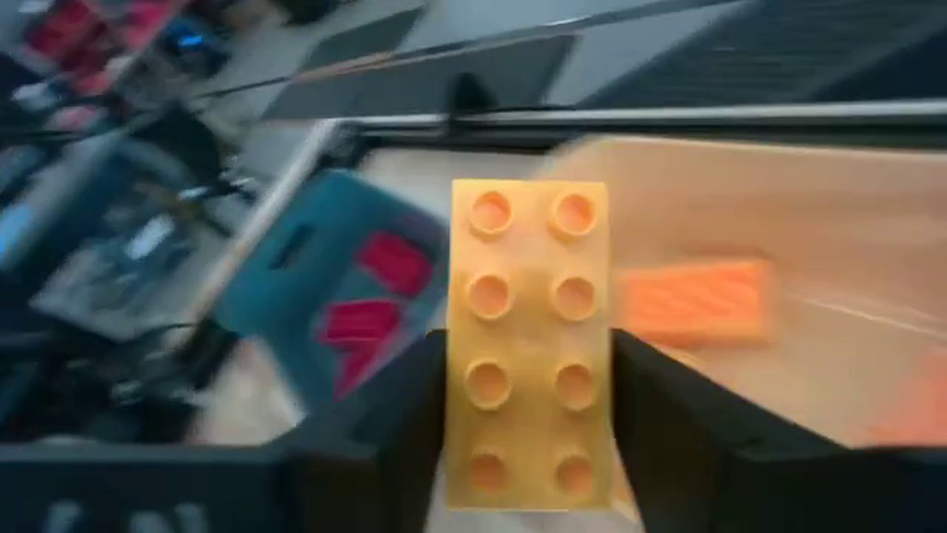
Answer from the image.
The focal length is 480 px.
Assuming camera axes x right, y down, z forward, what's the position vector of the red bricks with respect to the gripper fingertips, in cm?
(-9.6, 1.9, 23.9)
